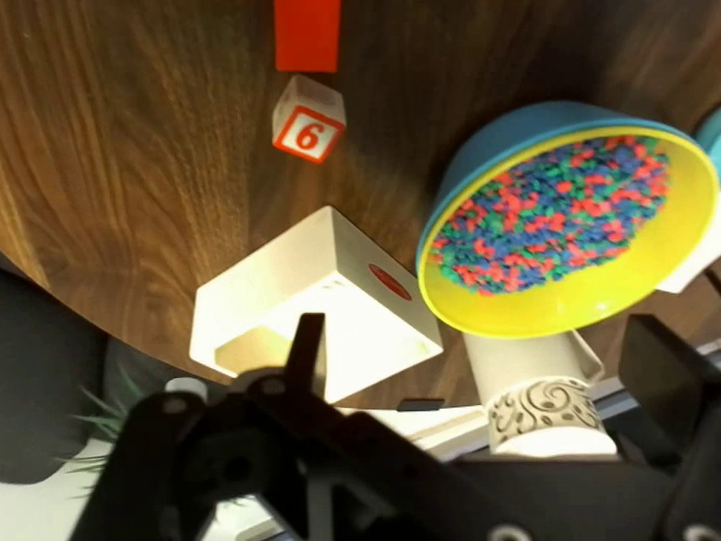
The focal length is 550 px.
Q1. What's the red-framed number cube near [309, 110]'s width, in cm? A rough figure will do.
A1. 4 centimeters

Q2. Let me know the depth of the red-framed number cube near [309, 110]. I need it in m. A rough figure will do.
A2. 0.28 meters

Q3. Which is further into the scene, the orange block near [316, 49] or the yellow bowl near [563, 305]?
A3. the yellow bowl

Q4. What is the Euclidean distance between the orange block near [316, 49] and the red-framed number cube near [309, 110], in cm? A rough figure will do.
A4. 4 centimeters

